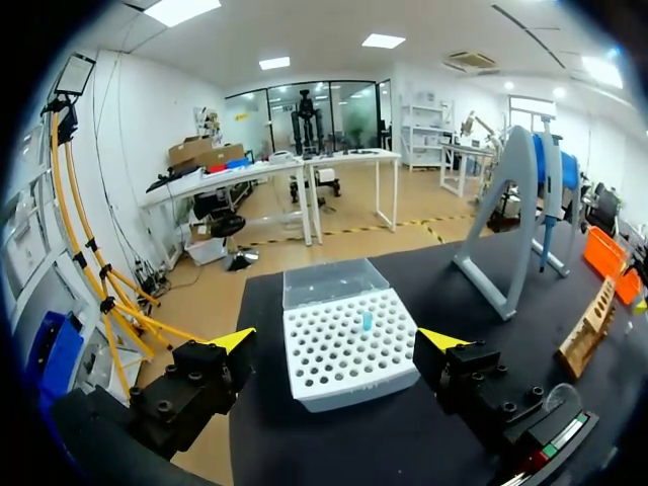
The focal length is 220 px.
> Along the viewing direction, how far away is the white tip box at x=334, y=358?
17.7 cm.
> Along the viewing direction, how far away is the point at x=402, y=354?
17.3 cm.
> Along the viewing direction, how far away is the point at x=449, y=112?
365.7 cm.
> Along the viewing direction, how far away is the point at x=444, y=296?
31.0 cm.
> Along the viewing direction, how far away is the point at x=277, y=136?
480.4 cm.
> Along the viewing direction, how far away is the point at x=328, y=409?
18.1 cm.
